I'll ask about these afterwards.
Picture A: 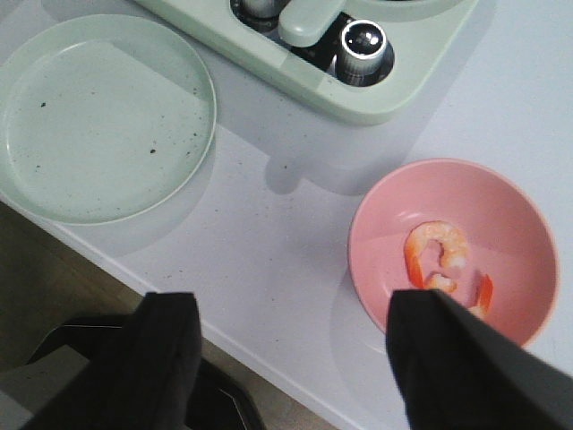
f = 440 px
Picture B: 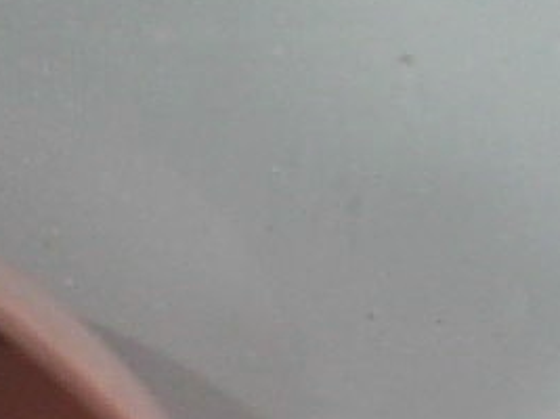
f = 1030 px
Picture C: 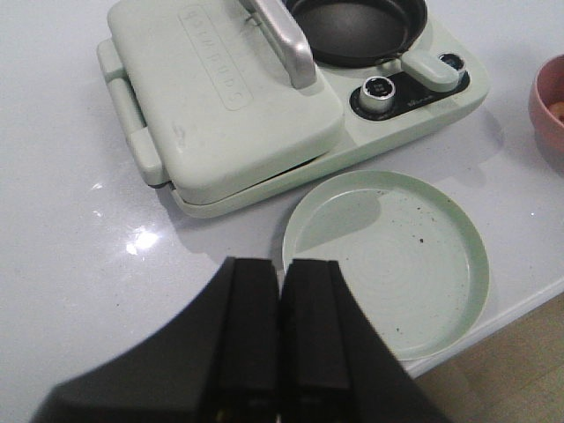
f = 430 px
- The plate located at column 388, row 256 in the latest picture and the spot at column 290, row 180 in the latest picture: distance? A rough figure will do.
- 117 mm
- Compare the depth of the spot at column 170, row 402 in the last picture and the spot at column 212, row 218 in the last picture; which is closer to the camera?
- The spot at column 170, row 402 in the last picture
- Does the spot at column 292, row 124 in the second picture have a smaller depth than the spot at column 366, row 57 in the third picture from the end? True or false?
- True
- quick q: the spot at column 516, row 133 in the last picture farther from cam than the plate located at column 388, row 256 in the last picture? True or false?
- True
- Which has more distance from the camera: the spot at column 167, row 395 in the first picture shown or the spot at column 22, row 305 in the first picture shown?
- The spot at column 22, row 305 in the first picture shown
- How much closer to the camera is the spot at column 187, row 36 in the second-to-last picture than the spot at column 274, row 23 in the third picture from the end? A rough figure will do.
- 188 mm
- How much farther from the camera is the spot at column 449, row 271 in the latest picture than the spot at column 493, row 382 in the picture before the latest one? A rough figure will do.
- 255 mm
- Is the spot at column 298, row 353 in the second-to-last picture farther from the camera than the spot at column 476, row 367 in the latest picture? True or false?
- False
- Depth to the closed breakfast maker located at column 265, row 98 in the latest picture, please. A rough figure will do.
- 386 mm
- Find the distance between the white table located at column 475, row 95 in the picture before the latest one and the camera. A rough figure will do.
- 142 mm
